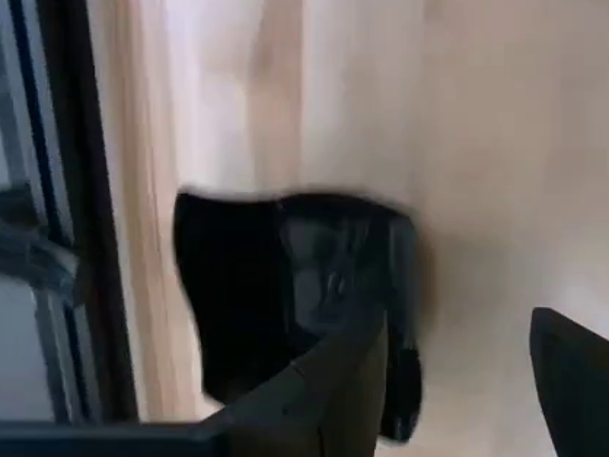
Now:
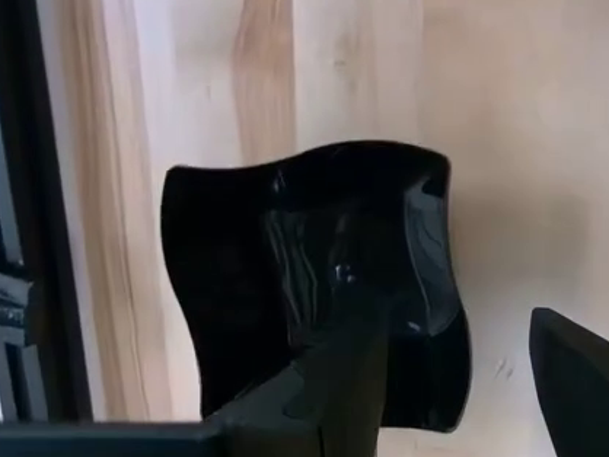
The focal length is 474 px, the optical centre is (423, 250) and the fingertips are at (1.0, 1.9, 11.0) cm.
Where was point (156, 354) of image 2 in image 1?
[179, 329]
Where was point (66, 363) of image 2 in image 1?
[109, 323]
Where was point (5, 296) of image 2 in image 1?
[59, 266]
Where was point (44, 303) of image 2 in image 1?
[91, 273]
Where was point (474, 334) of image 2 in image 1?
[426, 363]
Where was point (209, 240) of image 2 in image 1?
[214, 253]
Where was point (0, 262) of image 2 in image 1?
[57, 235]
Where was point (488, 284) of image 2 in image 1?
[454, 313]
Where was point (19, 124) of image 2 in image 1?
[71, 120]
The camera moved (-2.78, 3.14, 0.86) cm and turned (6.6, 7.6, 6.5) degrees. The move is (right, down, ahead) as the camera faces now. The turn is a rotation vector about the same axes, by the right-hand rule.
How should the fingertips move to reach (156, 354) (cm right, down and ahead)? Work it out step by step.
In image 1: (179, 329)
Lens distortion: small
Corrected for the turn = (179, 329) rotated by (-6.6, -7.6, -6.5) degrees = (99, 430)
Shift in y = 430 − 354 = 76 px
Pixels from centre = 430 − 250 = 180 px
Depth = (focal length × move down − pixels from centre × move ahead) ÷ shift = (474 × 3.14 − 180 × 0.86) ÷ 76 = (1488.36 − 154.8) ÷ 76 = 1333.56 ÷ 76 = 17.5 cm
Right of the camera = (x − centre x) × depth ÷ focal length = (156 − 423) × 17.5 ÷ 474 = -9.9 cm
Down from the camera = (y − centre y) × depth ÷ focal length = (354 − 250) × 17.5 ÷ 474 = 3.8 cm
From the fingertips = (right, down, depth) − fingertips = (-9.9, 3.8, 17.5) − (1.0, 1.9, 11.0) = (-10.9, 1.9, 6.5) cm
Between the fingers? no
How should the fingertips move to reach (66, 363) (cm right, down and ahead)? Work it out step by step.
In image 1: (109, 323)
Lens distortion: small
Corrected for the turn = (109, 323) rotated by (-6.6, -7.6, -6.5) degrees = (13, 436)
Shift in y = 436 − 363 = 73 px
Pixels from centre = 436 − 250 = 186 px
Depth = (focal length × move down − pixels from centre × move ahead) ÷ shift = (474 × 3.14 − 186 × 0.86) ÷ 73 = (1488.36 − 159.96) ÷ 73 = 1328.4 ÷ 73 = 18.2 cm
Right of the camera ≈ -13.9 cm
Down from the camera ≈ 4.4 cm
From the fingertips = (right, down, depth) − fingertips = (-13.9, 4.4, 18.2) − (1.0, 1.9, 11.0) = (-14.9, 2.5, 7.2) cm
Between the fingers? no
